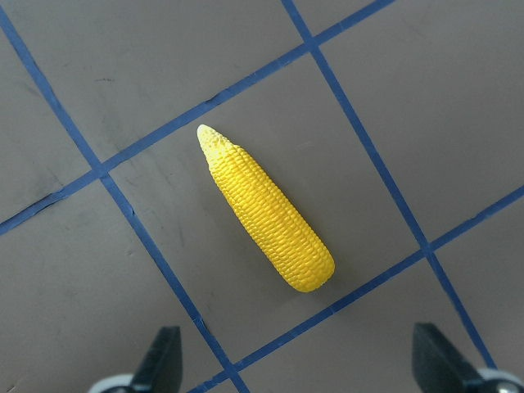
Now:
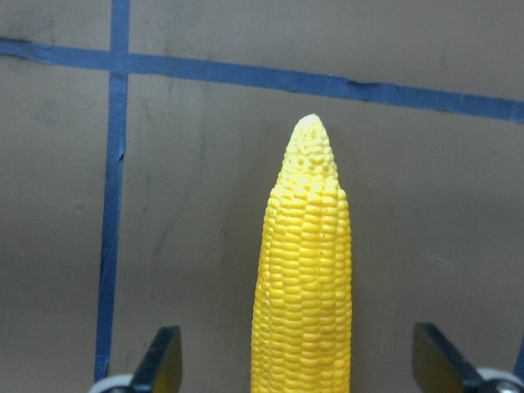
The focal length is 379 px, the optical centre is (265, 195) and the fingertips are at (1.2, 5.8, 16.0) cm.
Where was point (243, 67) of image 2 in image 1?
[157, 130]
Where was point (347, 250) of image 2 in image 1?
[256, 165]
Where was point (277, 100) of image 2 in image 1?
[182, 132]
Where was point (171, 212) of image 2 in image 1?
[175, 218]
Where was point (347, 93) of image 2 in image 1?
[209, 107]
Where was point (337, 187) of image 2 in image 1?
[232, 144]
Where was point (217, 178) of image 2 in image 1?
[183, 186]
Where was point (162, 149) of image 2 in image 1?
[149, 193]
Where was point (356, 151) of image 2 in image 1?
[232, 127]
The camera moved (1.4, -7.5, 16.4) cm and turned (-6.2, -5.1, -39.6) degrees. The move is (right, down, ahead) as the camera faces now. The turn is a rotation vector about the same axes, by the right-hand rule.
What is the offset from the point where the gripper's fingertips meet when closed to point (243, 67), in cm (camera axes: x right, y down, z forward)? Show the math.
Match in image 1: (157, 130)
Lens distortion: small
Corrected for the turn = (157, 130) rotated by (6.2, 5.1, 39.6) degrees = (268, 47)
Disparity in x = 268 - 243 = 25 px
Pixels from centre = 268 - 265 = 3 px
Depth = (focal length * move right - pixels from centre * move ahead) / disparity = (379 * 1.4 - 3 * 16.4) / 25 = (530.6 - 49.2) / 25 = 481.4 / 25 = 19.3 cm
Right of the camera = (x - centre x) * depth / focal length = (243 - 265) * 19.3 / 379 = -1.1 cm
Down from the camera = (y - centre y) * depth / focal length = (67 - 195) * 19.3 / 379 = -6.5 cm
Offset = (right, down, depth) - fingertips = (-1.1, -6.5, 19.3) - (1.2, 5.8, 16.0) = (-2.3, -12.3, 3.3) cm
Would the fingertips close on that exact spot? no
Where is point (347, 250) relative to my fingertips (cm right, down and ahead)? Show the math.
Match in image 1: (256, 165)
Lens distortion: small
Corrected for the turn = (256, 165) rotated by (6.2, 5.1, 39.6) degrees = (323, 139)
Disparity in y = 139 - 250 = -111 px
Pixels from centre = 139 - 195 = -56 px
Depth = (focal length * move down - pixels from centre * move ahead) / disparity = (379 * (-7.5) - (-56) * 16.4) / (-111) = (-2842.5 - (-918.4)) / (-111) = -1924.1 / (-111) = 17.3 cm
Right of the camera = (x - centre x) * depth / focal length = (347 - 265) * 17.3 / 379 = 3.7 cm
Down from the camera = (y - centre y) * depth / focal length = (250 - 195) * 17.3 / 379 = 2.5 cm
Offset = (right, down, depth) - fingertips = (3.7, 2.5, 17.3) - (1.2, 5.8, 16.0) = (2.5, -3.3, 1.3) cm
Would the fingertips close on that exact spot? no
